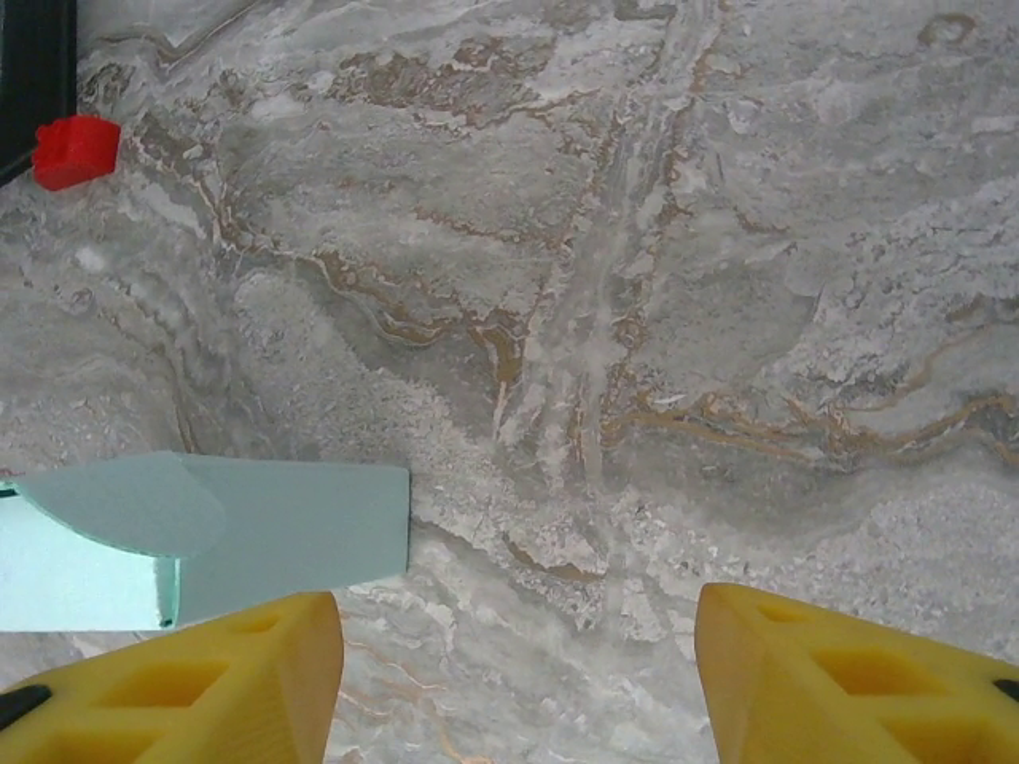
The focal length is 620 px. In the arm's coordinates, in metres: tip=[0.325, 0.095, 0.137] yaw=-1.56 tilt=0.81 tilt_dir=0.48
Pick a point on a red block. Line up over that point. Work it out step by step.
Red block: at (75, 152)
Where the gripper would land: (681, 577)
Offset right in the picture ≈ -0.334 m
Offset up in the picture ≈ 0.248 m
Picture right, in the arm's axes = (cos(yaw), sin(yaw)) = (cos(-1.56), sin(-1.56)) = (0.011, -1.000)
Picture up, in the arm's axes = (-sin(yaw), cos(yaw)) = (1.000, 0.011)
Move = offset right × picture right + offset up × picture up = -0.334 × (0.011, -1.000) + 0.248 × (1.000, 0.011) = (0.244, 0.337) m
Target = tip + move = (0.325, 0.095) + (0.244, 0.337) = (0.569, 0.432) m
Distance to move = √(0.244² + 0.337²) = 0.416 m
Already lined up (within 0.02 m)? 0.416 ≥ 0.02, so no
